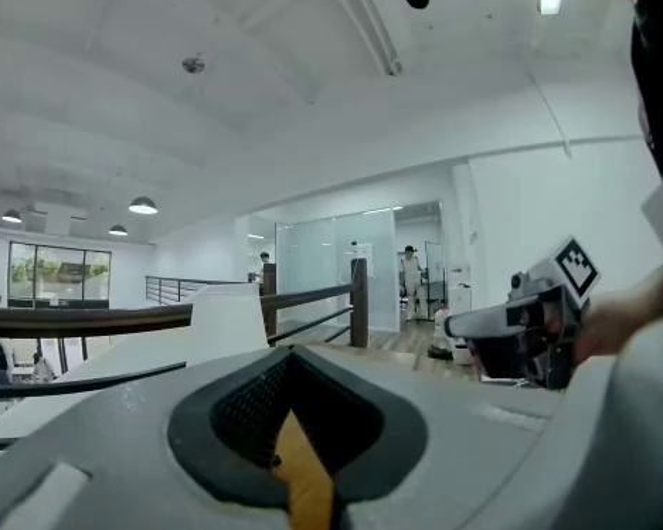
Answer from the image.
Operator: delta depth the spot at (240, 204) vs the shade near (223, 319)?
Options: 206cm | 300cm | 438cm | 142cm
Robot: 300cm
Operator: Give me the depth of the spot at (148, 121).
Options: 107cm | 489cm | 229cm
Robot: 229cm
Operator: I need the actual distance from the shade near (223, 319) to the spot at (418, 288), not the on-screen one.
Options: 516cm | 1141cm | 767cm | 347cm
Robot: 516cm
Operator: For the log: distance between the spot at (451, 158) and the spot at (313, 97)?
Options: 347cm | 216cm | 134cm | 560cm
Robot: 216cm
